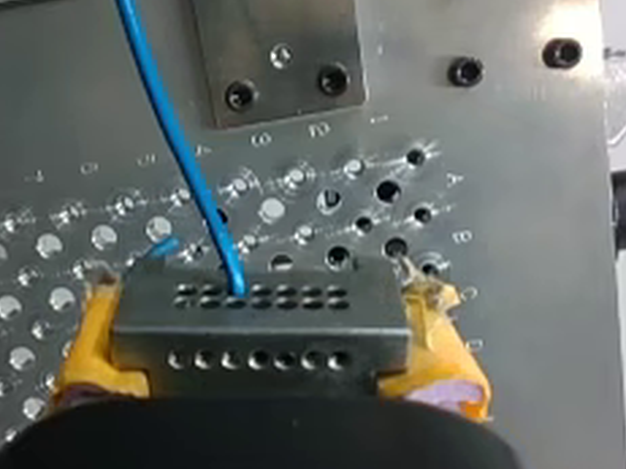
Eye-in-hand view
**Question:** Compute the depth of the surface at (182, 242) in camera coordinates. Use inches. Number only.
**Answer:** 11.4

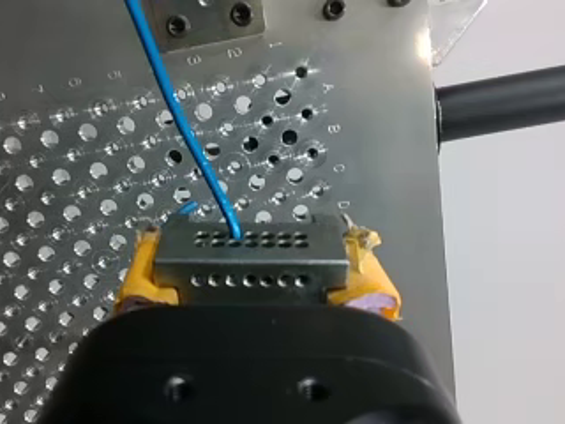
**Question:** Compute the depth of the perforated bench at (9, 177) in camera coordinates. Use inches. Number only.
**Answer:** 10.6

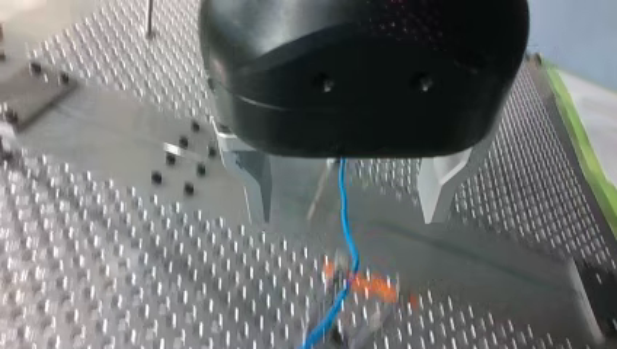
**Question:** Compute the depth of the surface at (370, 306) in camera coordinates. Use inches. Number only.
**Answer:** 15.0

